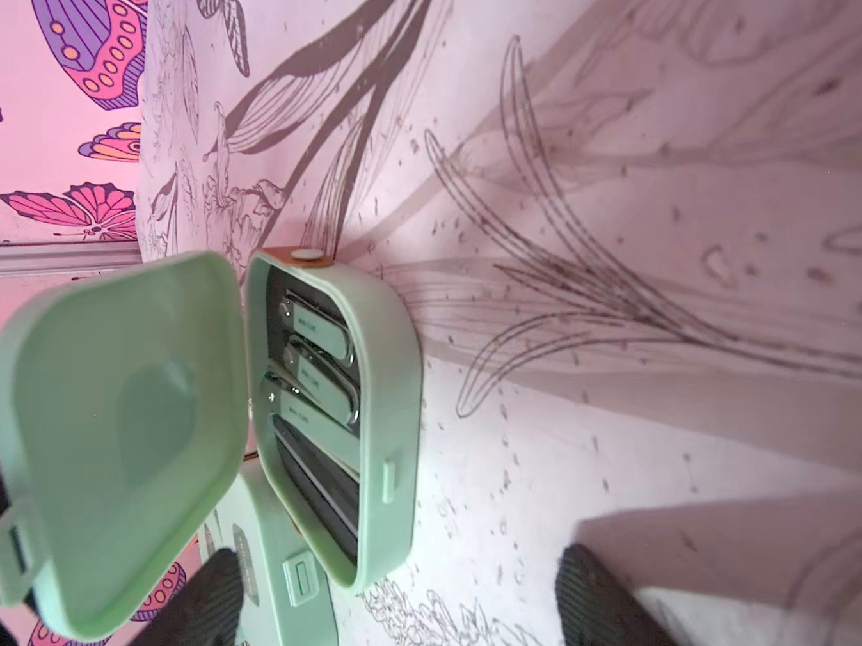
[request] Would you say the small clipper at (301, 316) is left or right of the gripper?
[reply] Left.
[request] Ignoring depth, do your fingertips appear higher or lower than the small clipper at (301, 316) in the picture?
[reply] Lower.
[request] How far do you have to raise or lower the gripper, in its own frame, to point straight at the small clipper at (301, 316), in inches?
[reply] 0.8 in up.
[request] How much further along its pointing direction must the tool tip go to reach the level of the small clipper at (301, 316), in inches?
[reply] Approx. 3.1 in.
